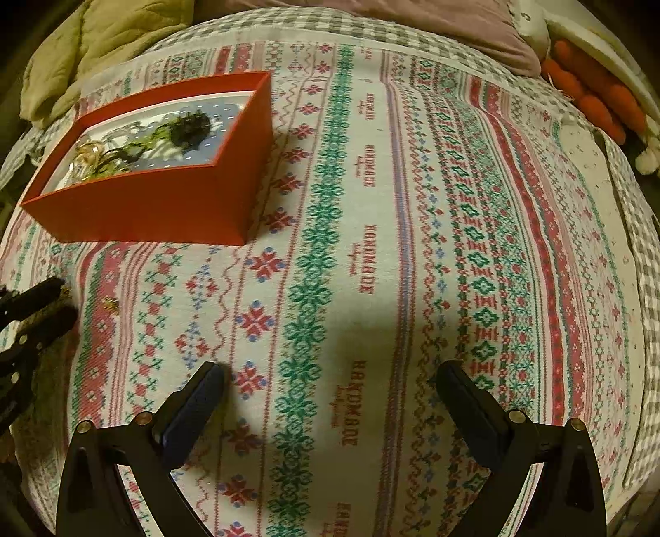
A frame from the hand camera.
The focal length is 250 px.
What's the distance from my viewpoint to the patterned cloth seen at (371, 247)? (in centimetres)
Approximately 12.7 centimetres.
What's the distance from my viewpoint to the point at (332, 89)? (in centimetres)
Approximately 17.2 centimetres.
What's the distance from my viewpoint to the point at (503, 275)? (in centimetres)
Approximately 12.7 centimetres.
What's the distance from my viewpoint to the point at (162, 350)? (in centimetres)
Approximately 10.4 centimetres.
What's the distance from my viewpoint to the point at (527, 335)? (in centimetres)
Approximately 11.7 centimetres.
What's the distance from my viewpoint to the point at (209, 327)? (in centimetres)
Approximately 11.0 centimetres.
